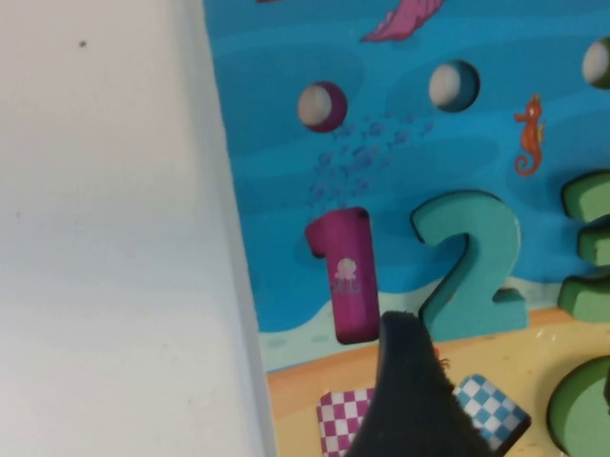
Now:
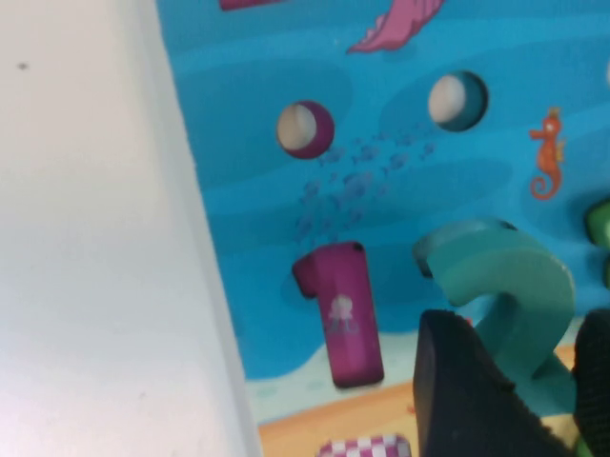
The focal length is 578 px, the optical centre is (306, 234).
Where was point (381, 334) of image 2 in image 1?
[380, 293]
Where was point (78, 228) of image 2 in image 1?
[117, 188]
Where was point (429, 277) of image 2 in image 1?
[422, 241]
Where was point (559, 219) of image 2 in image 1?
[539, 193]
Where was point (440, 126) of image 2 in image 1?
[439, 107]
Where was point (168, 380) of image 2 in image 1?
[188, 331]
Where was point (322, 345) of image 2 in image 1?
[328, 301]
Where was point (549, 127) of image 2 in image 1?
[531, 111]
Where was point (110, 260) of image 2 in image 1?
[143, 219]
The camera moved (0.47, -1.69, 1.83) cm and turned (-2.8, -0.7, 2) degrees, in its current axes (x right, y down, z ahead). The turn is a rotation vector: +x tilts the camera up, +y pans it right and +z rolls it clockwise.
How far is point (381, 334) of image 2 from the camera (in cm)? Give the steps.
Same point in image 1: (380, 293)
Lens distortion: small
Corrected for the turn = (380, 293) rotated by (2.8, 0.7, -2) degrees = (388, 262)
Parallax in y = 262 - 334 = -72 px
Pixels from centre = 262 - 234 = 28 px
Depth = (focal length × move down - pixels from centre × move ahead) / parallax = (578 × (-1.69) - 28 × 1.83) / (-72) = (-976.82 - 51.24) / (-72) = -1028.06 / (-72) = 14.3 cm
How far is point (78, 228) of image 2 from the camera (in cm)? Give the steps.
Same point in image 1: (117, 188)
Lens distortion: small
Corrected for the turn = (117, 188) rotated by (2.8, 0.7, -2) degrees = (122, 166)
Parallax in y = 166 - 228 = -62 px
Pixels from centre = 166 - 234 = -68 px
Depth = (focal length × move down - pixels from centre × move ahead) / parallax = (578 × (-1.69) - (-68) × 1.83) / (-62) = (-976.82 - (-124.44)) / (-62) = -852.38 / (-62) = 13.7 cm
